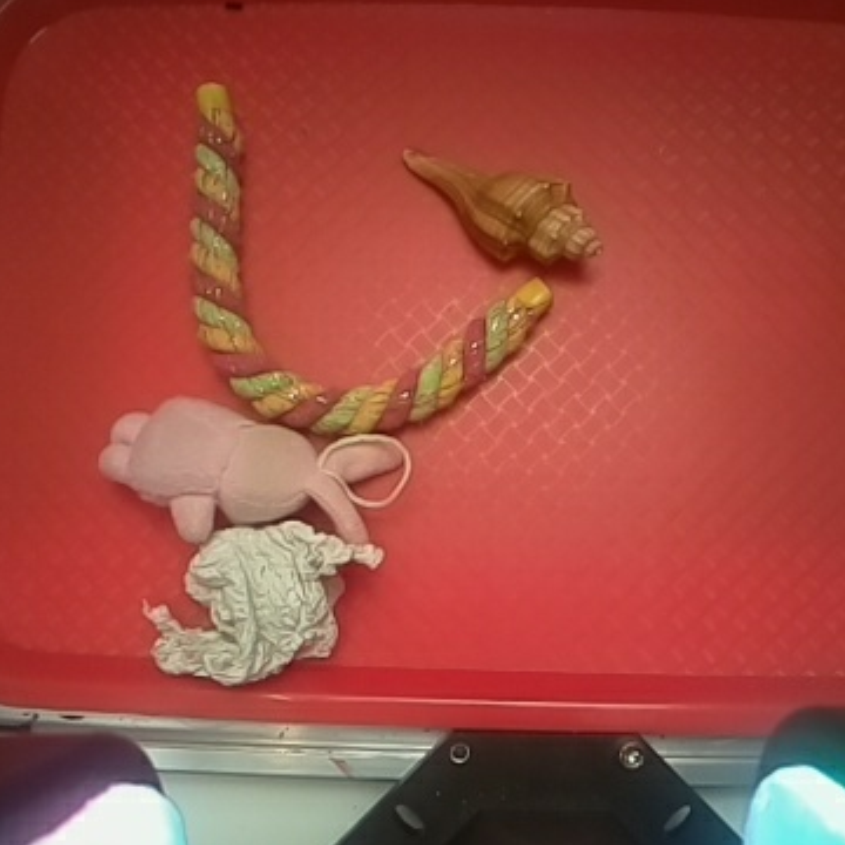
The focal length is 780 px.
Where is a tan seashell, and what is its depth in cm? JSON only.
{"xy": [505, 210], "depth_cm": 28.6}
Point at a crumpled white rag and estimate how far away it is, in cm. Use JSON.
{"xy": [259, 599], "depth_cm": 26.4}
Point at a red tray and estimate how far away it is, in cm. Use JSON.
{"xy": [764, 393], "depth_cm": 29.2}
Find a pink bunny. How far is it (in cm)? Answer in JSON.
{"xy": [224, 461], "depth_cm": 26.4}
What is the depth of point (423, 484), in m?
0.290
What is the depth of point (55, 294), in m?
0.302
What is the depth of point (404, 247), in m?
0.299
